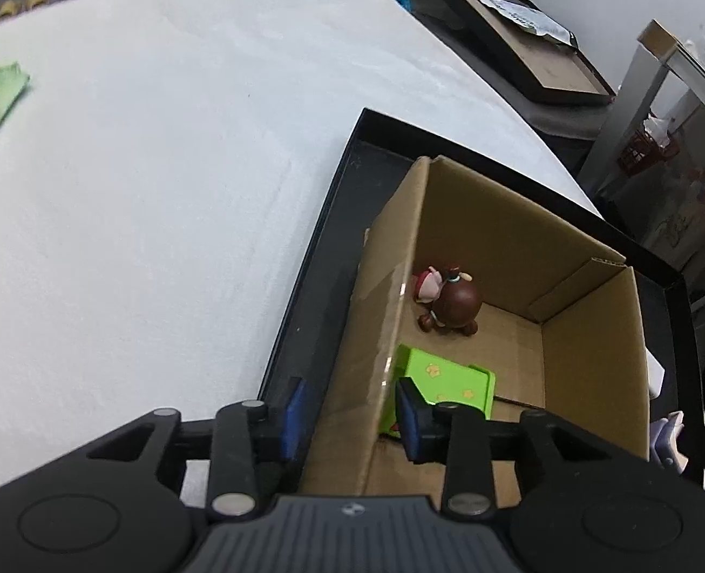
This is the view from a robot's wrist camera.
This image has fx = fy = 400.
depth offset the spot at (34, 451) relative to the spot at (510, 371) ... -9.7 centimetres.
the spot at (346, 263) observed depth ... 25.3 centimetres.
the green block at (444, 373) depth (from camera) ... 18.2 centimetres.
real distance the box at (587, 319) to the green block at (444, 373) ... 11.4 centimetres.
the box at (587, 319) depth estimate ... 22.2 centimetres.
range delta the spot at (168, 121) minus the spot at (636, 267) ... -7.6 centimetres.
